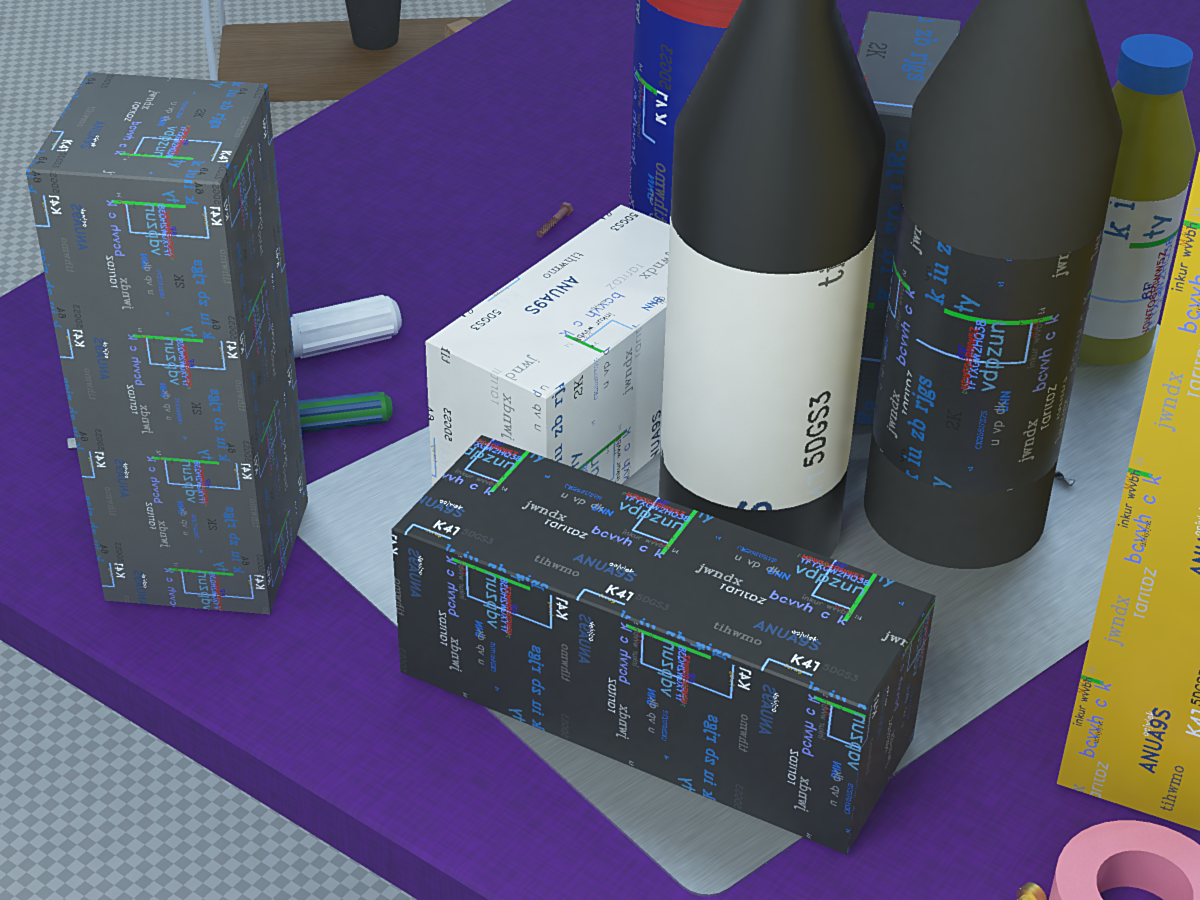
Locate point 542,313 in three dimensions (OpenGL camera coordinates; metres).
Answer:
(-0.023, 0.056, -0.837)

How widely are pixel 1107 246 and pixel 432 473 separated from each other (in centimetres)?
31.5

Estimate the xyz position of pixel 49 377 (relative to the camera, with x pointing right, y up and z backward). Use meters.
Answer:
(-0.249, 0.033, -0.930)

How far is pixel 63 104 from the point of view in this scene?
2.515 metres

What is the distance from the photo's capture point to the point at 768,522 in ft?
2.642

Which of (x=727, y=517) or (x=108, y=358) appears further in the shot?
(x=727, y=517)

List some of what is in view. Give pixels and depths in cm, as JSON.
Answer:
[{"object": "bottle", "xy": [1141, 200], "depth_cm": 89.1}]

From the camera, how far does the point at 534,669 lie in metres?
0.744

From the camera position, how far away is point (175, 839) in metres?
1.613

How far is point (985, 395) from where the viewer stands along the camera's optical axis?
2.560 ft

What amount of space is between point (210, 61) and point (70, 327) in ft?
5.984

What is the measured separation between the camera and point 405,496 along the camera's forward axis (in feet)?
2.842

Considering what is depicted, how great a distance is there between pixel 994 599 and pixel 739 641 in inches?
6.62

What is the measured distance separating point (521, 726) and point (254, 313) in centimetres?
18.1

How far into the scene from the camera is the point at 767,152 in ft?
2.320

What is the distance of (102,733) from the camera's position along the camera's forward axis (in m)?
1.700

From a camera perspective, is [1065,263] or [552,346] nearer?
[1065,263]

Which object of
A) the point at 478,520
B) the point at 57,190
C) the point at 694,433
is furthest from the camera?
the point at 694,433
